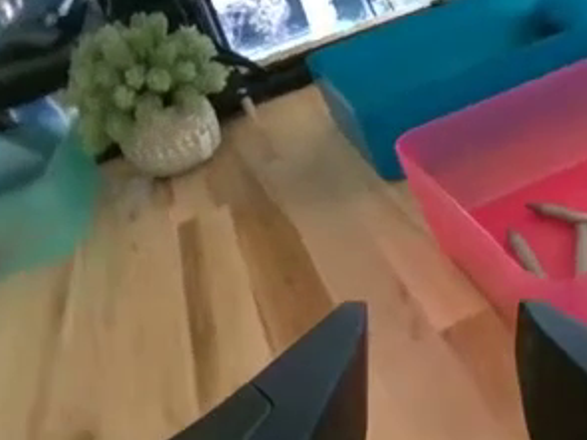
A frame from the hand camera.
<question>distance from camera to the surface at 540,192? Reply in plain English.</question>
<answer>In this image, the depth of the surface at 540,192 is roughly 41.1 centimeters.</answer>
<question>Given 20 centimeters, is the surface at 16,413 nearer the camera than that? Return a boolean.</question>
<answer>False</answer>
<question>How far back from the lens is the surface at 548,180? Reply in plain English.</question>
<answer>The camera sees the surface at 548,180 at a depth of 41.9 centimeters.</answer>
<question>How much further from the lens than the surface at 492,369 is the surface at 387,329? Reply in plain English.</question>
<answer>The difference in camera distance, the surface at 387,329 minus the surface at 492,369, is 4.9 centimeters.</answer>
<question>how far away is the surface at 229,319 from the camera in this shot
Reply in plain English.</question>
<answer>From the viewpoint of this photo, the surface at 229,319 is 40.7 centimeters away.</answer>
